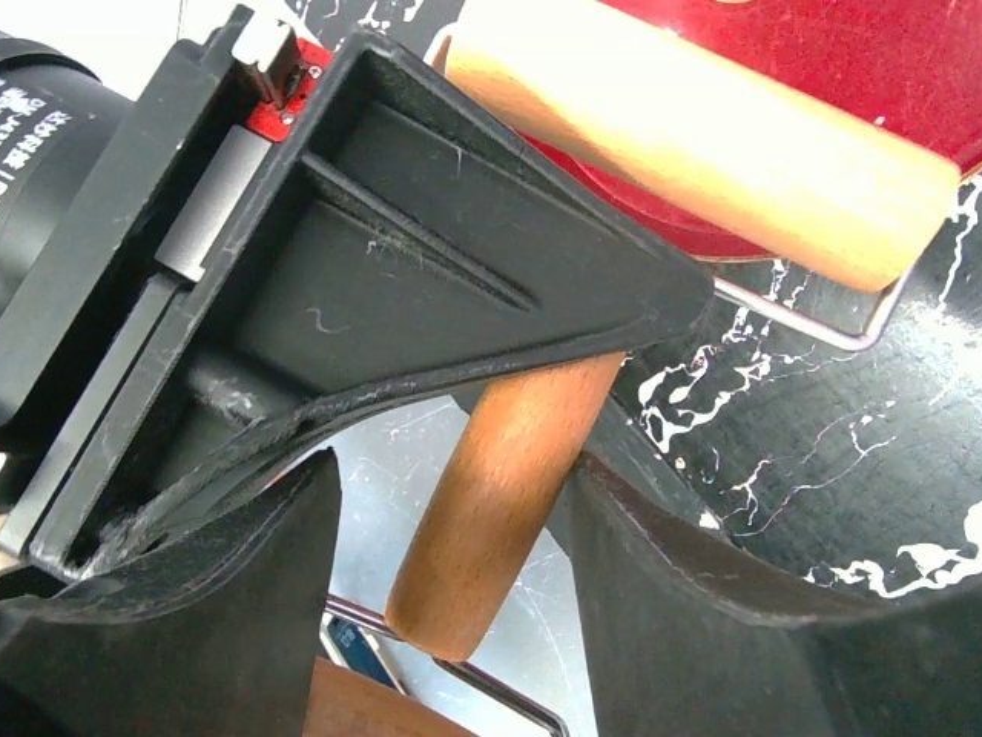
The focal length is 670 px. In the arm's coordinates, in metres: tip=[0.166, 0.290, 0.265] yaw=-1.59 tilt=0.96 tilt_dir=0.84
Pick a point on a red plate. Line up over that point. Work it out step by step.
Red plate: pixel (953, 69)
Spot straight below the gripper: (824, 302)
Offset right in the picture ≈ 0.035 m
Offset up in the picture ≈ 0.098 m
Picture right, in the arm's axes = (cos(yaw), sin(yaw)) = (cos(-1.59), sin(-1.59)) = (-0.019, -1.000)
Picture up, in the arm's axes = (-sin(yaw), cos(yaw)) = (1.000, -0.019)
Move = offset right · picture right + offset up · picture up = 0.035 · (-0.019, -1.000) + 0.098 · (1.000, -0.019) = (0.097, -0.037) m
Target = tip + move = (0.166, 0.290) + (0.097, -0.037) = (0.263, 0.253) m
Length of the move = √(0.097² + (-0.037)²) = 0.104 m
Lined up before the move (within 0.02 m)? 0.104 ≥ 0.02, so no
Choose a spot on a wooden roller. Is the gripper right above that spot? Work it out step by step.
Wooden roller: pixel (758, 157)
Spot straight below the gripper: (824, 302)
Offset right in the picture ≈ 0.052 m (measured parallel to the ground, though from here the point appears left of the landing spot)
Offset up in the picture ≈ 0.063 m
Picture right, in the arm's axes = (cos(yaw), sin(yaw)) = (cos(-1.59), sin(-1.59)) = (-0.019, -1.000)
Picture up, in the arm's axes = (-sin(yaw), cos(yaw)) = (1.000, -0.019)
Move = offset right · picture right + offset up · picture up = 0.052 · (-0.019, -1.000) + 0.063 · (1.000, -0.019) = (0.062, -0.053) m
Target = tip + move = (0.166, 0.290) + (0.062, -0.053) = (0.228, 0.237) m
Length of the move = √(0.062² + (-0.053)²) = 0.082 m
Lined up (within 0.02 m)? 0.082 ≥ 0.02, so no
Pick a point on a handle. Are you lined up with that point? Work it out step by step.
Handle: pixel (537, 407)
Spot straight below the gripper: (824, 302)
Offset right in the picture ≈ 0.028 m (measured parallel to the ground, though from here the point appears left of the landing spot)
Offset up in the picture ≈ 0.018 m (measured parallel to the ground, though from here the point appears below the landing spot)
Picture right, in the arm's axes = (cos(yaw), sin(yaw)) = (cos(-1.59), sin(-1.59)) = (-0.019, -1.000)
Picture up, in the arm's axes = (-sin(yaw), cos(yaw)) = (1.000, -0.019)
Move = offset right · picture right + offset up · picture up = 0.028 · (-0.019, -1.000) + 0.018 · (1.000, -0.019) = (0.017, -0.028) m
Target = tip + move = (0.166, 0.290) + (0.017, -0.028) = (0.183, 0.262) m
Length of the move = √(0.017² + (-0.028)²) = 0.033 m
Lined up (within 0.02 m)? 0.033 ≥ 0.02, so no
